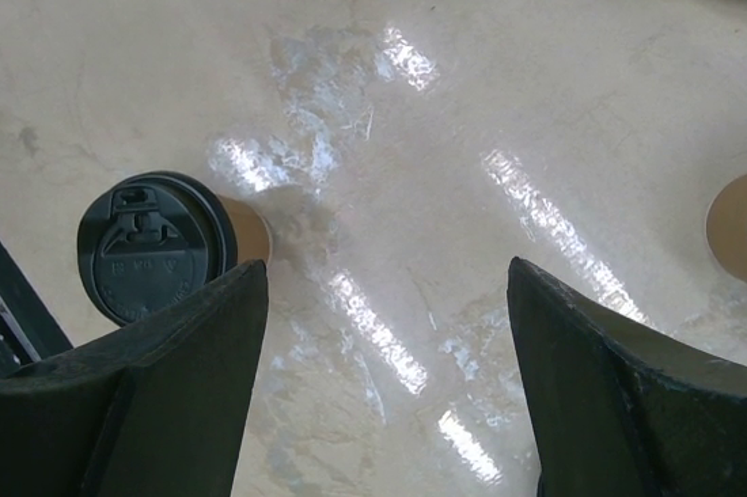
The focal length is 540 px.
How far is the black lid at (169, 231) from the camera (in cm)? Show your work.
Real size: about 8.6 cm
Endpoints: (81, 276), (221, 206)
Size in the image = sqrt((221 - 81)^2 + (276 - 206)^2) = 157 px
Depth = focal length * real size / size in the image = 540 * 8.6 / 157 = 29.6 cm
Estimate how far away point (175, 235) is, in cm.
27.4
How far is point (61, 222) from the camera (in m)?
0.40
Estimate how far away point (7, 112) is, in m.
0.41
